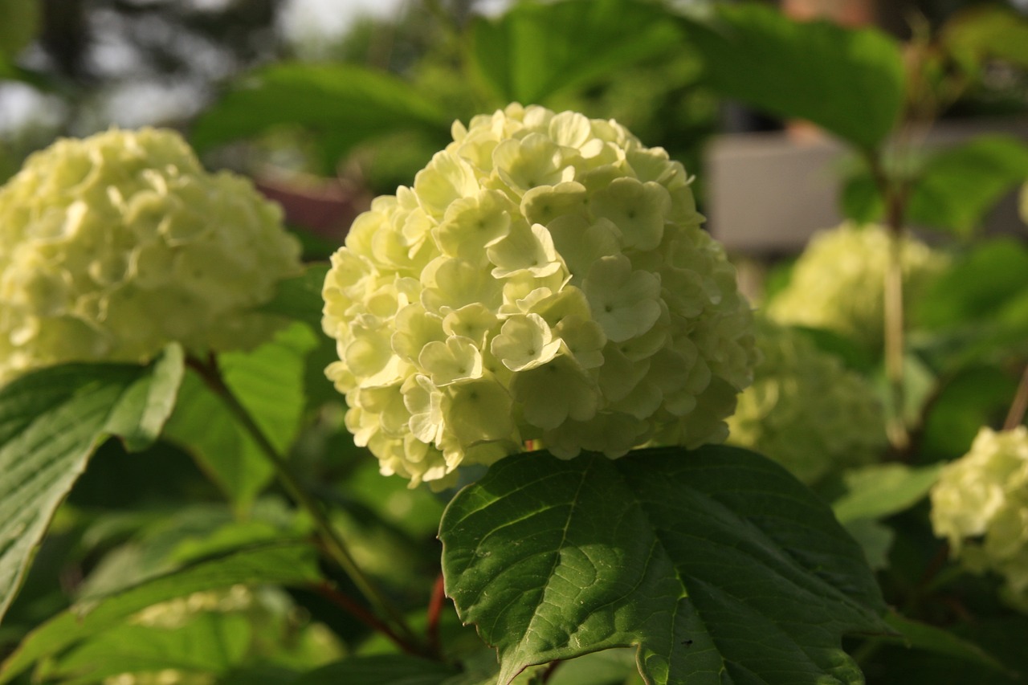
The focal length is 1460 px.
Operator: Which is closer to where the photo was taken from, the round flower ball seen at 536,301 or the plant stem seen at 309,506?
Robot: The round flower ball
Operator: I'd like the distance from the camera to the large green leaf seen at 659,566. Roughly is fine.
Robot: 23 cm
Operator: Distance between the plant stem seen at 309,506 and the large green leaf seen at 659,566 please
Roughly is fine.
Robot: 10 cm
